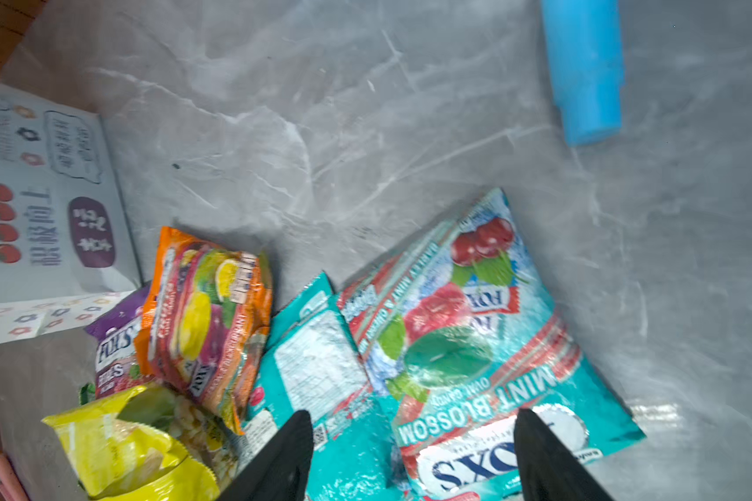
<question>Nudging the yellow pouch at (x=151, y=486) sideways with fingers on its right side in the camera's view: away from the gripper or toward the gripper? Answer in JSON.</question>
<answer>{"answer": "away from the gripper"}</answer>
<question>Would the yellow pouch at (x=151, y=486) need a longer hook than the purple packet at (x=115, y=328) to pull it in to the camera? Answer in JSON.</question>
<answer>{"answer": "no"}</answer>
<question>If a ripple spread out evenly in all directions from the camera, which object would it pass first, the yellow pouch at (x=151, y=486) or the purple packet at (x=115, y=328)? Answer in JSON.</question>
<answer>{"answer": "the yellow pouch"}</answer>
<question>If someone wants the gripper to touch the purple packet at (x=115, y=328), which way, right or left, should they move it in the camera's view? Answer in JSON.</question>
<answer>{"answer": "left"}</answer>
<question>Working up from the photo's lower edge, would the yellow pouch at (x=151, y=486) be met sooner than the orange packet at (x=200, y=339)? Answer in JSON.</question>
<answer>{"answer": "yes"}</answer>
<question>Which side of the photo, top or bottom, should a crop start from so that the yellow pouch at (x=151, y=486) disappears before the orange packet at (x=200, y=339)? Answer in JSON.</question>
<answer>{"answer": "bottom"}</answer>
